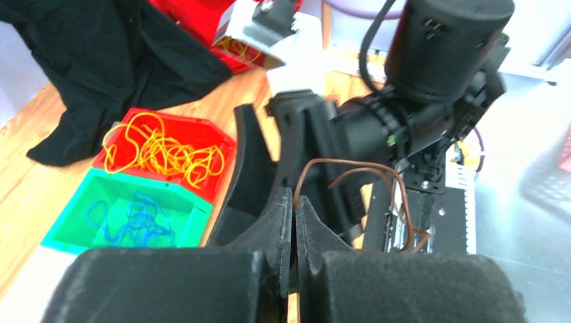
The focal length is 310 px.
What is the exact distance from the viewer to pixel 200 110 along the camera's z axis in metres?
0.619

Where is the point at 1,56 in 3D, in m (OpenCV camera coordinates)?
(-0.520, -0.193, 0.577)

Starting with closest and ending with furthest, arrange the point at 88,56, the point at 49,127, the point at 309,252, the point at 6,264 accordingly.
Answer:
1. the point at 309,252
2. the point at 6,264
3. the point at 88,56
4. the point at 49,127

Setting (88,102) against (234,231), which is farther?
(88,102)

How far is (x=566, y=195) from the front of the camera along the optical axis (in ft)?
1.646

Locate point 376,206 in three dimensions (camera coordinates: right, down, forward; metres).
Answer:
(0.150, 0.075, 0.507)

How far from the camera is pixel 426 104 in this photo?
0.675 ft

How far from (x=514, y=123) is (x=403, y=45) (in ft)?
1.829

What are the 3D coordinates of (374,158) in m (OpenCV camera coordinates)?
(0.057, -0.002, 0.198)

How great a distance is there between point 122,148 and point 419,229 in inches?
18.96

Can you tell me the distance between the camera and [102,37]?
1.730ft

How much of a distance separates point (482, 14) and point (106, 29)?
57.2 centimetres

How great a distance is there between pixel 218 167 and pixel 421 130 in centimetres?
35.7

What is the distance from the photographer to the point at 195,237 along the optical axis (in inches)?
17.53

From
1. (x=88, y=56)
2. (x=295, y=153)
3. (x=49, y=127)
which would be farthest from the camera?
(x=49, y=127)

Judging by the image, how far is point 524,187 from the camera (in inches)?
20.15

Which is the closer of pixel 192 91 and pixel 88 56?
pixel 88 56

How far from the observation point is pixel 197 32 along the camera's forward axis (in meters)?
0.612

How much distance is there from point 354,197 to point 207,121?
0.378 metres

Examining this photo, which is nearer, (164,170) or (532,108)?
(164,170)

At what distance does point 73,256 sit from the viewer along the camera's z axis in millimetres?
392

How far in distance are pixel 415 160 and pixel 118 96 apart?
1.780 ft

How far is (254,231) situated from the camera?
96mm
